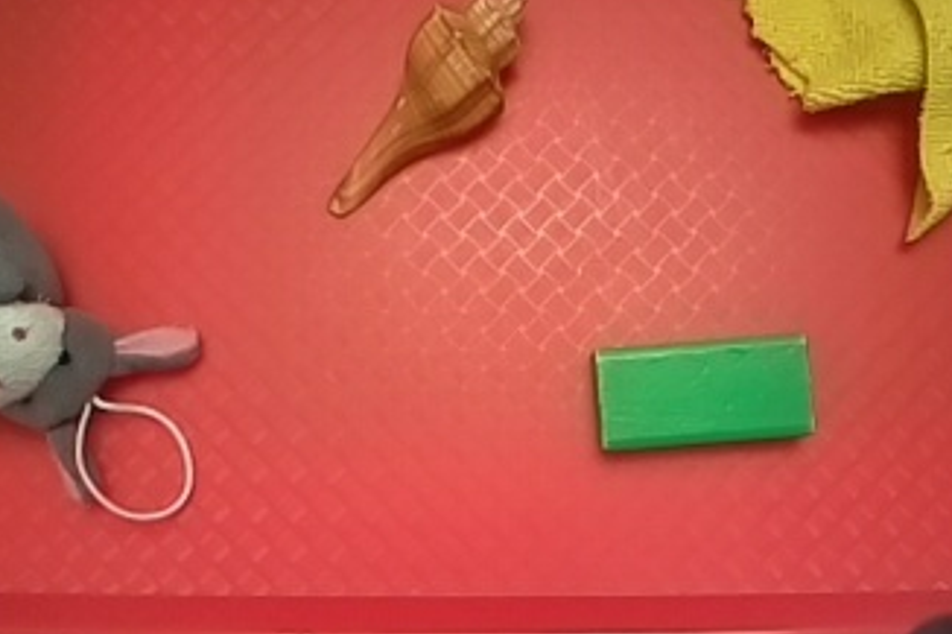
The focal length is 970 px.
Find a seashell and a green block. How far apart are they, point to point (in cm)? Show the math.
Seashell: at (433, 94), depth ≈ 27.9 cm
Green block: at (702, 395), depth ≈ 27.7 cm
Difference across the image ≈ 11.6 cm
Depth difference = 27.9 − 27.7 = 0.2 cm
Straight-line distance = √(difference across the image² + depth difference²) = √(11.6² + 0.2²) = 11.6 cm
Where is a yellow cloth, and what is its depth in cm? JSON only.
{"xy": [906, 21], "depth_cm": 27.6}
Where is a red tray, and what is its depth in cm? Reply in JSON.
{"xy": [474, 600], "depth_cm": 28.2}
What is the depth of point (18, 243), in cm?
27.6
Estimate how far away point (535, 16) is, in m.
0.299
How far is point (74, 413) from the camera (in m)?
0.280
